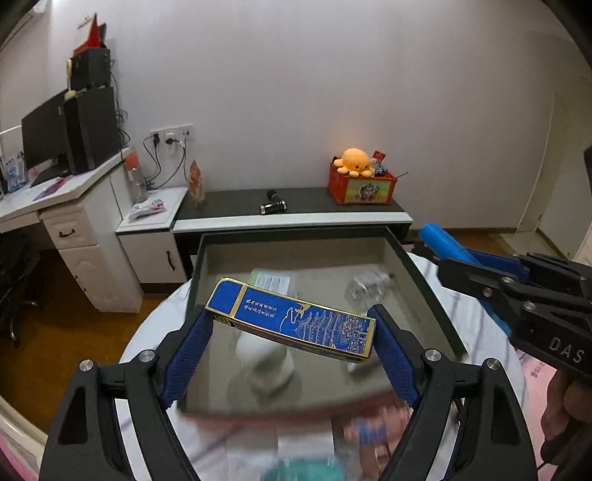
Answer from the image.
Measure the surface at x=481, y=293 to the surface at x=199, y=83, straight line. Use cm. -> 125 centimeters
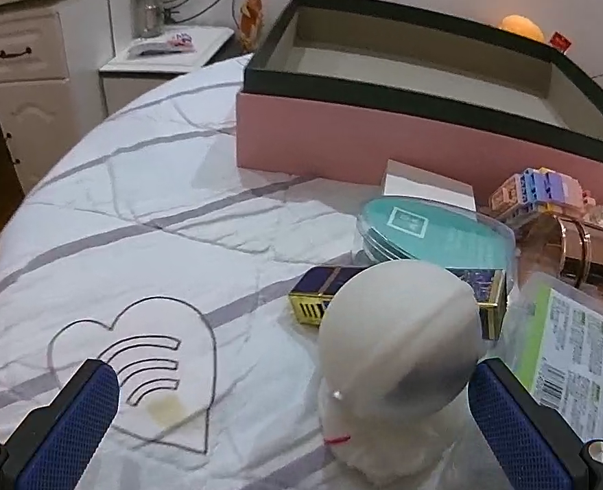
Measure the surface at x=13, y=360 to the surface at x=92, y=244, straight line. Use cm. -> 7 centimeters
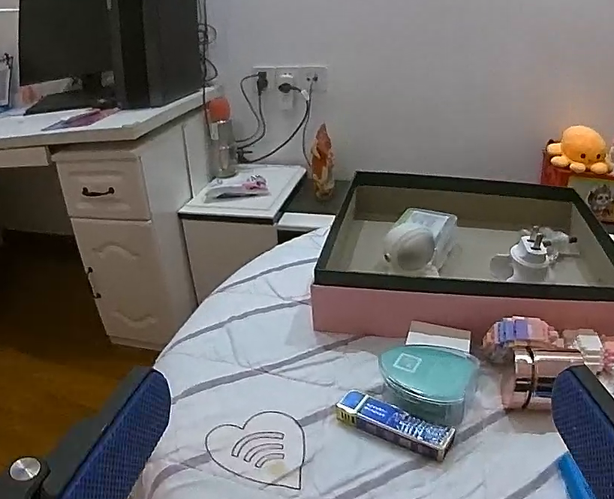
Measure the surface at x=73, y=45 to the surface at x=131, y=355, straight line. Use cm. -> 108 centimeters
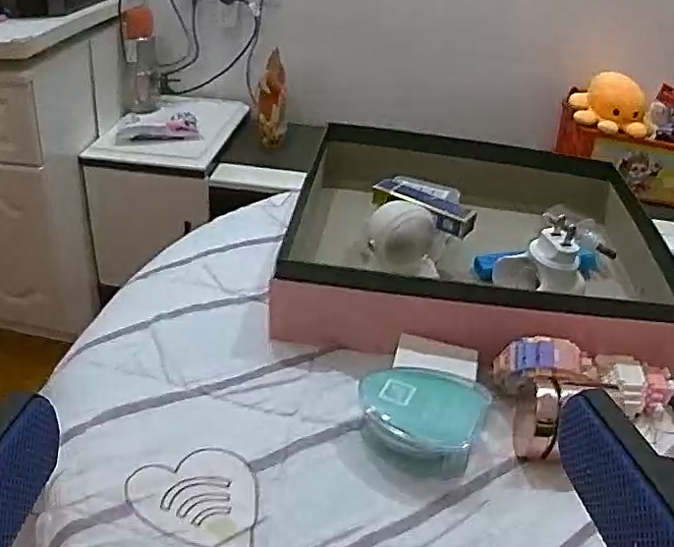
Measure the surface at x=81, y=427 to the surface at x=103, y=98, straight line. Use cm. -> 117 centimeters
